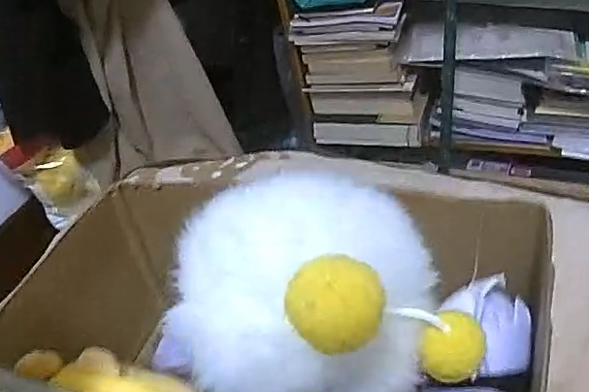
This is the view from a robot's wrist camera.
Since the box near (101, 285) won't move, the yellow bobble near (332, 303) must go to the left in the image to meet it.
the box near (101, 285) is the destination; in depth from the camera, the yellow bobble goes farther
